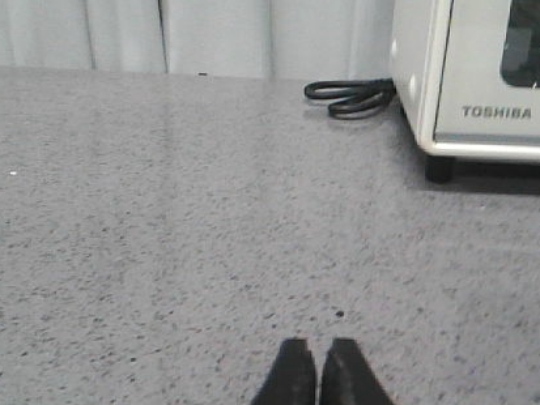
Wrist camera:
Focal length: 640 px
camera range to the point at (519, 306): 28 cm
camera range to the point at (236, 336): 27 cm
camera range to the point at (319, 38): 65 cm
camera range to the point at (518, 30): 36 cm
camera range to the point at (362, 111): 56 cm
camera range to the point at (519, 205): 38 cm
